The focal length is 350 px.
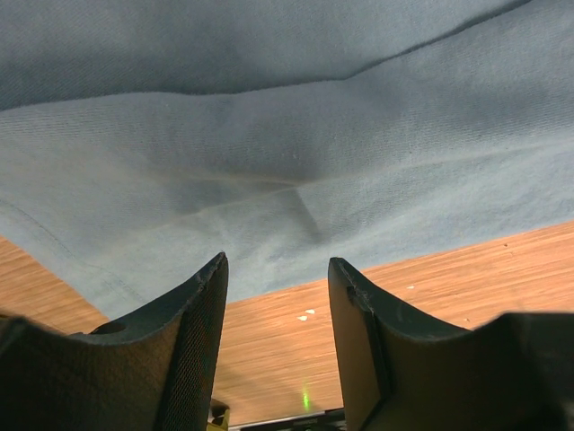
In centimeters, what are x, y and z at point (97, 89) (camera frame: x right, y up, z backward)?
(-5.9, 3.9, -11.0)

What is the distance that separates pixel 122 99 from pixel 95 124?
0.035ft

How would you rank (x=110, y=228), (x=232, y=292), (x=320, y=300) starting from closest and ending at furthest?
(x=110, y=228) < (x=232, y=292) < (x=320, y=300)

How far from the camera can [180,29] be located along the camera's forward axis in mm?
98

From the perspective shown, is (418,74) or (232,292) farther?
(232,292)

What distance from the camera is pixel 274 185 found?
130 millimetres

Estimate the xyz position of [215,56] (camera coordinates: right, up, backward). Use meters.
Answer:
(-0.021, 0.047, -0.104)

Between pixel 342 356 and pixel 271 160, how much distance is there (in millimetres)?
67

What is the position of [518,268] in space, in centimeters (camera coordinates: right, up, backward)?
(13.7, -3.1, -20.5)

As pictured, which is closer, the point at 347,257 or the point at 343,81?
the point at 343,81

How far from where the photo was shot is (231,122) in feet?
0.356

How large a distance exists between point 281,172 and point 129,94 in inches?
1.99

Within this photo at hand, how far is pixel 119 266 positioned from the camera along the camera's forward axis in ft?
0.546

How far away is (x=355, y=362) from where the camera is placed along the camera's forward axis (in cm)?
9.6

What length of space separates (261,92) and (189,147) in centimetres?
2.9

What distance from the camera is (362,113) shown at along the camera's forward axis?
0.107 metres

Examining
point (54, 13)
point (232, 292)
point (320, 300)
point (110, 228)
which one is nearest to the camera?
point (54, 13)

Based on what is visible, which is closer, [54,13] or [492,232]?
[54,13]

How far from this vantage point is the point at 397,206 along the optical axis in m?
0.142

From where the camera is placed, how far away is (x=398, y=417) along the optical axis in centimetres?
6.8

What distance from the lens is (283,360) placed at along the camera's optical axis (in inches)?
11.68
